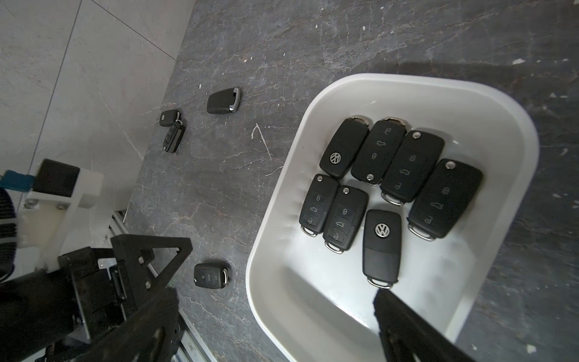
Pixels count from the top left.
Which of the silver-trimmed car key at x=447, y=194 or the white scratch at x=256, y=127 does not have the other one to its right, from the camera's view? the silver-trimmed car key
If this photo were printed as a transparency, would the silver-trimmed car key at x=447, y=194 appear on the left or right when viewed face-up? right
